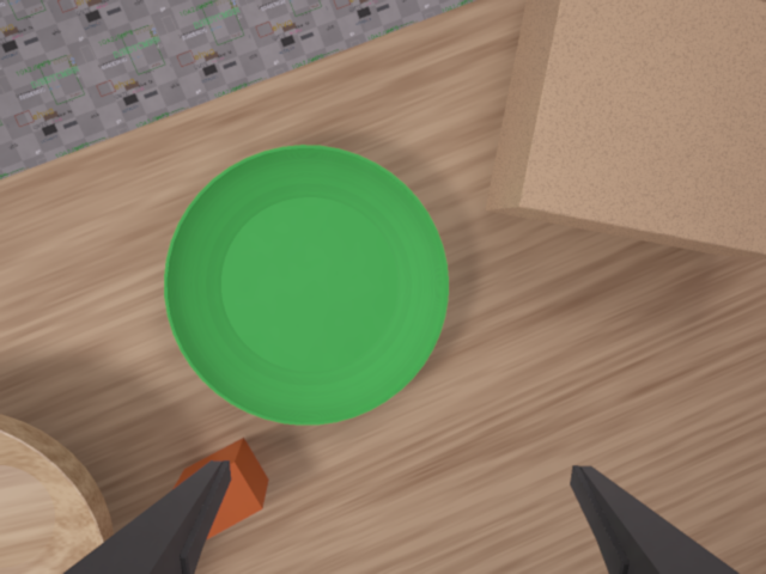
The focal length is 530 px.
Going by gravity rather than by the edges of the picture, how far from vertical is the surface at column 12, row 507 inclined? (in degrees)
Approximately 90°
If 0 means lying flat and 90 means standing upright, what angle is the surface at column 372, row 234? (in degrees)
Approximately 1°
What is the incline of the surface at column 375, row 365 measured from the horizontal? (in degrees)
Approximately 29°
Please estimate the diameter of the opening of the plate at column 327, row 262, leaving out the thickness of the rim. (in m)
Approximately 0.202 meters
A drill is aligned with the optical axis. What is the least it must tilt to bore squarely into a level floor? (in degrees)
Approximately 9°
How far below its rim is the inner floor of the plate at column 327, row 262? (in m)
Approximately 0.022 meters
